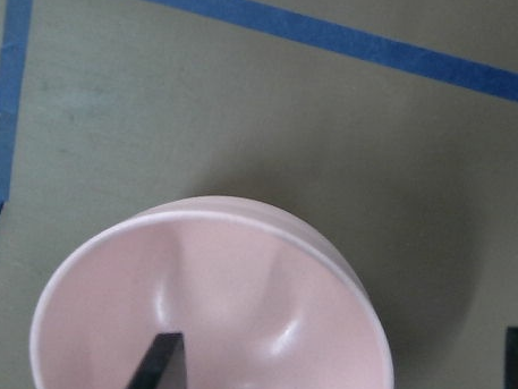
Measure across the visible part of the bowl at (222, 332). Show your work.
Real span ~ 10.8 cm
Edge pixels: (35, 309), (373, 309)
Apparent span = 373 - 35 = 338 px
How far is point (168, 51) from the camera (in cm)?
19.7
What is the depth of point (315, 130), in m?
0.201
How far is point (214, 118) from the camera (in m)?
0.203
